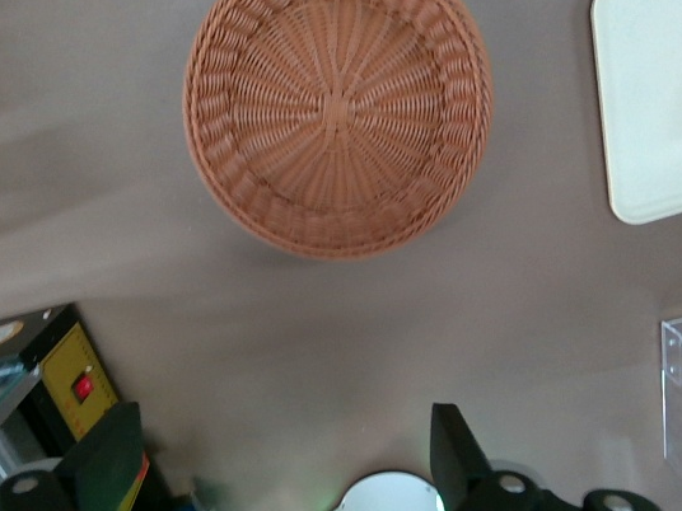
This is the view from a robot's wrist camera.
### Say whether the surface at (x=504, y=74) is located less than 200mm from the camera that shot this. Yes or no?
no

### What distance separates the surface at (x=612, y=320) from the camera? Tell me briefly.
The depth is 626mm.

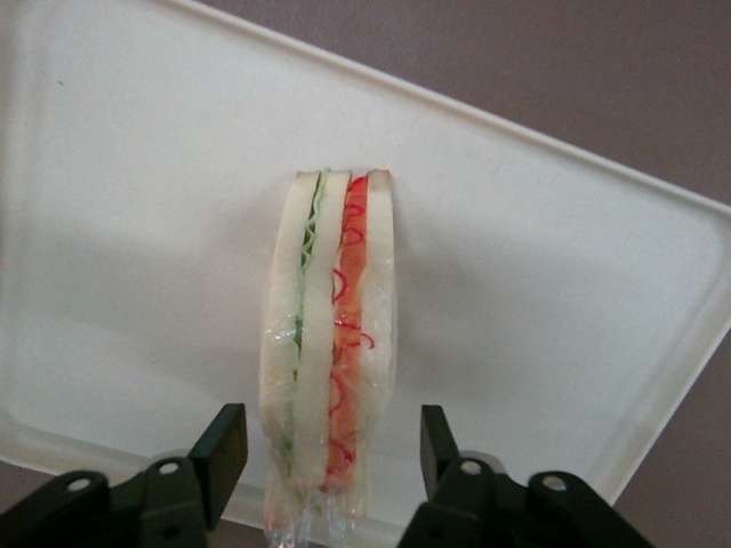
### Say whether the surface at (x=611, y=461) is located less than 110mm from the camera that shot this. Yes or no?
no

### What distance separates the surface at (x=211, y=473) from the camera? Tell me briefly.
The depth is 119mm.

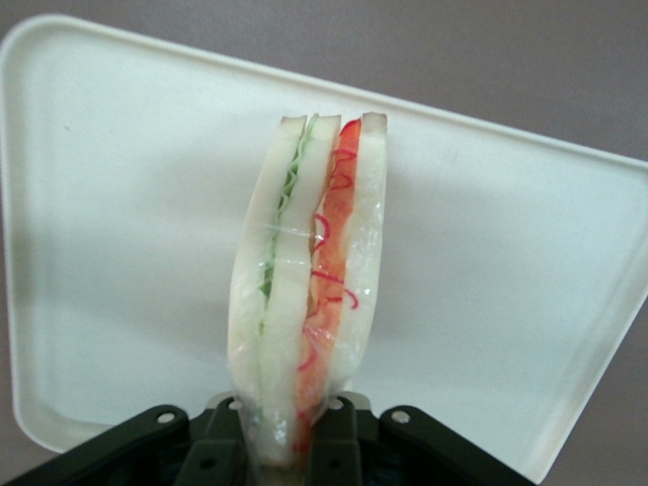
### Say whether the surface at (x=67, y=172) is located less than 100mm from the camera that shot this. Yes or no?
no

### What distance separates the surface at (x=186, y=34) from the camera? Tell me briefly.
The depth is 192mm.

